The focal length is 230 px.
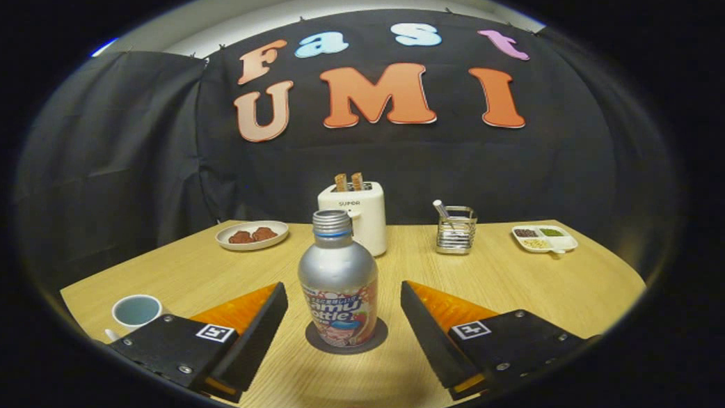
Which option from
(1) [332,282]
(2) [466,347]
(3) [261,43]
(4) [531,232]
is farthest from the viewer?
(3) [261,43]

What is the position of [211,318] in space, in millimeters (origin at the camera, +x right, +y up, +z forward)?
(-77, -70, 85)

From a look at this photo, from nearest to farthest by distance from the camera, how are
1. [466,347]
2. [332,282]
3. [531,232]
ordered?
[466,347]
[332,282]
[531,232]

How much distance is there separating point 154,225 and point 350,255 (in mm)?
916

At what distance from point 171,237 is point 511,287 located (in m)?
1.108

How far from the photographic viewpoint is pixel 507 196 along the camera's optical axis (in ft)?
2.173

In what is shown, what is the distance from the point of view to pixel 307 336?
0.230m

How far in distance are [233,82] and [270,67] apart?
0.704ft

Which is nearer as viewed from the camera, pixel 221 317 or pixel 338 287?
pixel 221 317

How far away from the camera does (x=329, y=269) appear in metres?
0.183

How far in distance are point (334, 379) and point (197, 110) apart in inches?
48.22

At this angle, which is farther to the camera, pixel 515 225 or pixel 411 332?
pixel 515 225

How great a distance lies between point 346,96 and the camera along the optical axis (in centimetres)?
69.4

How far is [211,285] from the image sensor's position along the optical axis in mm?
337

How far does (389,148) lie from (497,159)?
1.204ft

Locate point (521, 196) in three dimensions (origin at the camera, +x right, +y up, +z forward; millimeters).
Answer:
(555, 32, 651)

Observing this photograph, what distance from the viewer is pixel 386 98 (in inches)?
26.21

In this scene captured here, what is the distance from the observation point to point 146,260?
41.4 cm

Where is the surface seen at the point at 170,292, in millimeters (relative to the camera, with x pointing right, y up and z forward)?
(-365, -197, 291)

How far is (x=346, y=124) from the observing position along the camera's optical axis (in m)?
0.723

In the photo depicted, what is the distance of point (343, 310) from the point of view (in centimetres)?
18.9

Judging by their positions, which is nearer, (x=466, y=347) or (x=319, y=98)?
(x=466, y=347)

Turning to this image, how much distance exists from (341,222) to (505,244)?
0.444 meters
